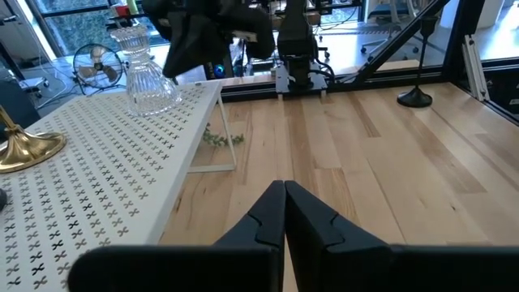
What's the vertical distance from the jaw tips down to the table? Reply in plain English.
The drop is 0.206 meters.
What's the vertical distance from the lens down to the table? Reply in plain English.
The camera is at 0.285 meters.
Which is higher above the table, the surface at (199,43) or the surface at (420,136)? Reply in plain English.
It's the surface at (199,43).
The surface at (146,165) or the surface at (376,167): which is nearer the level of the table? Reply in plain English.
It's the surface at (376,167).
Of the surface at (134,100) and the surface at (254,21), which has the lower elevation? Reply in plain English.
The surface at (134,100) is lower.
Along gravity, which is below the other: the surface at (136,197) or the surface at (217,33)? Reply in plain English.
The surface at (136,197) is lower.
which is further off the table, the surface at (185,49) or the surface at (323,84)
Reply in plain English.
It's the surface at (185,49).
